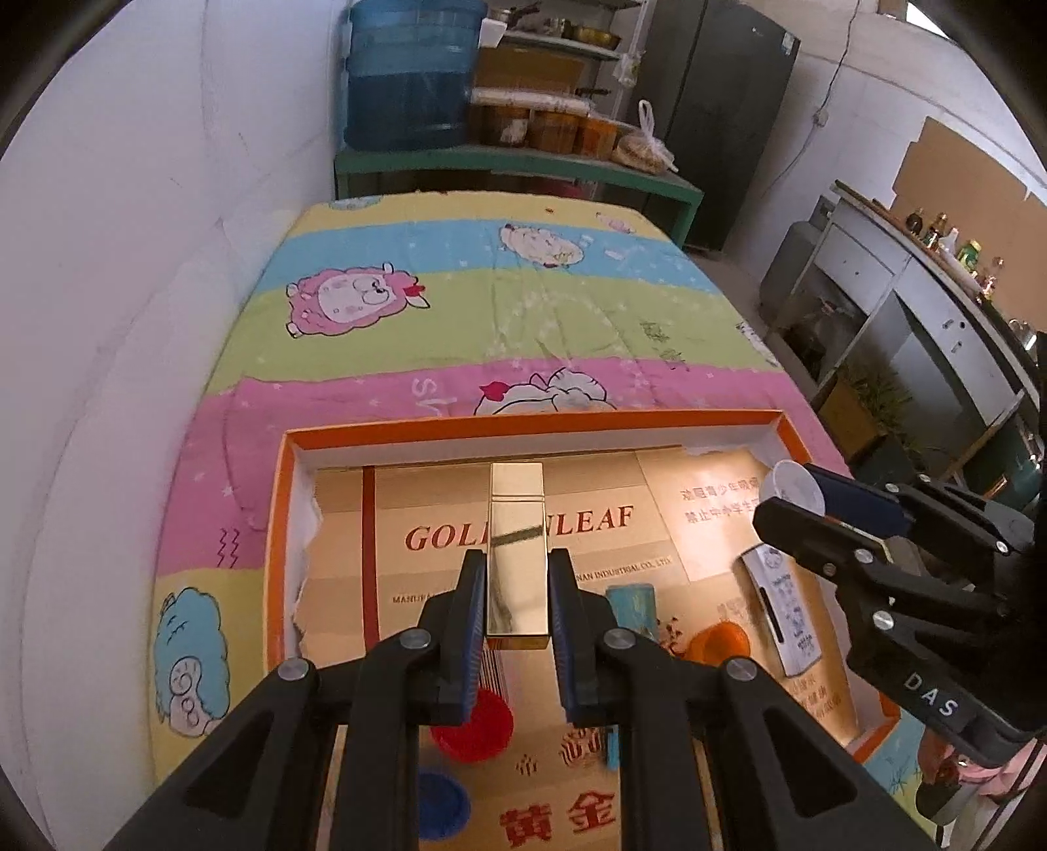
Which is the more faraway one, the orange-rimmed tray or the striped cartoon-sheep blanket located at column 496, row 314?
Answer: The striped cartoon-sheep blanket
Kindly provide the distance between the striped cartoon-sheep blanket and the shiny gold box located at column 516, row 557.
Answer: 22.5 cm
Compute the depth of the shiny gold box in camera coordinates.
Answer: 11.8 cm
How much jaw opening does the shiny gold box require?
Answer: 1.8 cm
